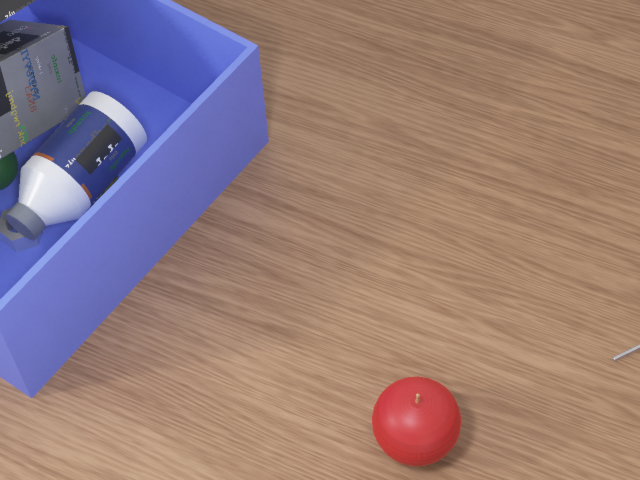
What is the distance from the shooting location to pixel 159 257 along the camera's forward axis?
107.4cm

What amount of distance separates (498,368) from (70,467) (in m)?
0.327

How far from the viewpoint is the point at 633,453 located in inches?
38.00

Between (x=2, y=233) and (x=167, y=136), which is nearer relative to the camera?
(x=167, y=136)

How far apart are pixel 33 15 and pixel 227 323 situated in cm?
38.4

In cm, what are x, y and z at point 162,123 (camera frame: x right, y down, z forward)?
(-13.7, -10.1, 115.3)

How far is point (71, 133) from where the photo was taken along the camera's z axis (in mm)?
1053

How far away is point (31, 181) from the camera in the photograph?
3.413ft

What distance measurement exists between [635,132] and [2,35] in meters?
0.538

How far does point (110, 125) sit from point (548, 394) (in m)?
0.401

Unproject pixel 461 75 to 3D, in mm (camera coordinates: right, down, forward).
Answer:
(125, -145, 1175)

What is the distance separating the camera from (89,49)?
1.206 meters

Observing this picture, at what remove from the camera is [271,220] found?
1094 mm

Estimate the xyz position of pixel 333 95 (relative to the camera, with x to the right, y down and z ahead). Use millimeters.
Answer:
(12, -127, 1168)

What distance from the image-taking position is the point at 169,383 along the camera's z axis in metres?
1.012

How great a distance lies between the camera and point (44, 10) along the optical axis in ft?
3.966

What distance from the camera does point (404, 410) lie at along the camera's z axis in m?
0.928

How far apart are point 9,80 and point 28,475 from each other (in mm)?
312

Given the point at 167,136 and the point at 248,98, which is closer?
the point at 167,136

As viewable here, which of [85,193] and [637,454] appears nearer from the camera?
[637,454]

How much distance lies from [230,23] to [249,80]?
180 millimetres
